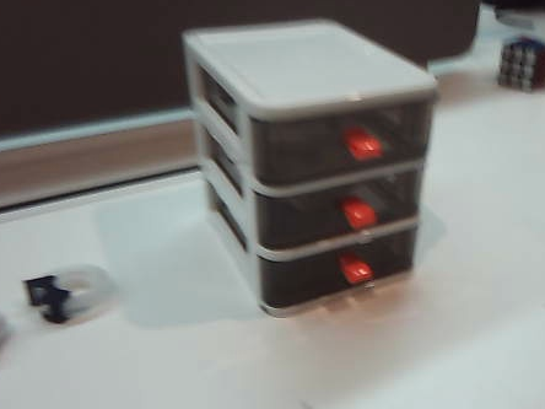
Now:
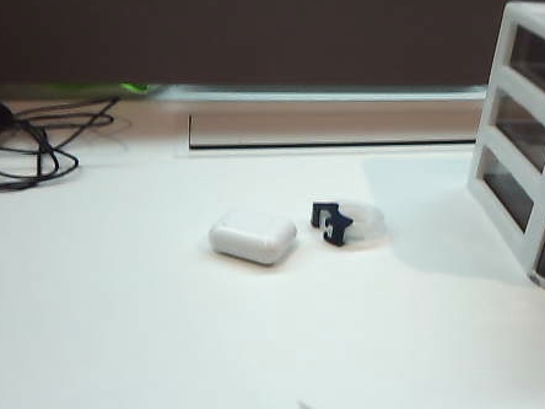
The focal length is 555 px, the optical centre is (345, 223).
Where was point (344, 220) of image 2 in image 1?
[60, 293]
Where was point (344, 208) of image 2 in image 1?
[61, 278]
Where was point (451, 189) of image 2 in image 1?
[189, 225]
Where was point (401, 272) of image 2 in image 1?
[129, 336]
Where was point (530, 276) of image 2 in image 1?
[262, 307]
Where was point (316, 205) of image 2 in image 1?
[29, 282]
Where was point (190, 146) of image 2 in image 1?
out of view
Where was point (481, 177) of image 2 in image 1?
[214, 207]
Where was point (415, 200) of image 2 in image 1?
[151, 246]
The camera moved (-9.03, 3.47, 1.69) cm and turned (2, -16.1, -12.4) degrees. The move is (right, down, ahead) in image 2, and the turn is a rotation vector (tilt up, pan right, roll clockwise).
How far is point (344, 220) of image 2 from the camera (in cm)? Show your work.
In image 1: (60, 293)
Lens distortion: small
Corrected for the turn = (60, 293) rotated by (-2, 16.1, 12.4) degrees = (225, 264)
Shift in x = 225 - 344 = -119 px
Pixels from centre = 225 - 345 = -120 px
Depth = (focal length × move right - pixels from centre × move ahead) / shift = (555 × (-9.03) - (-120) × 1.69) / (-119) = (-5011.65 - (-202.8)) / (-119) = -4808.85 / (-119) = 40.4 cm
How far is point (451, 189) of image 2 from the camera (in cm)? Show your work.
In image 1: (189, 225)
Lens distortion: small
Corrected for the turn = (189, 225) rotated by (-2, 16.1, 12.4) degrees = (349, 228)
Shift in x = 349 - 451 = -102 px
Pixels from centre = 349 - 345 = 4 px
Depth = (focal length × move right - pixels from centre × move ahead) / shift = (555 × (-9.03) - 4 × 1.69) / (-102) = (-5011.65 - 6.76) / (-102) = -5018.41 / (-102) = 49.2 cm
